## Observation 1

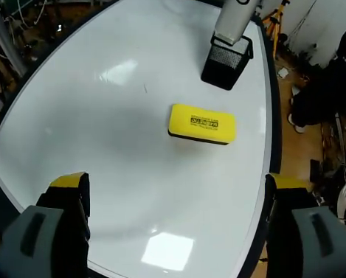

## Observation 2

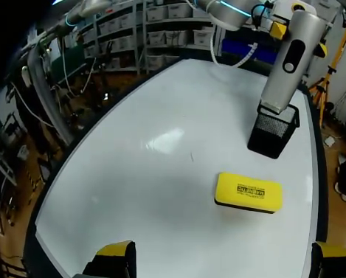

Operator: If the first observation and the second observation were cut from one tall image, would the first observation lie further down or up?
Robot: Down.
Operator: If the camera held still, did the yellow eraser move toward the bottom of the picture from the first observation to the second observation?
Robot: Yes.
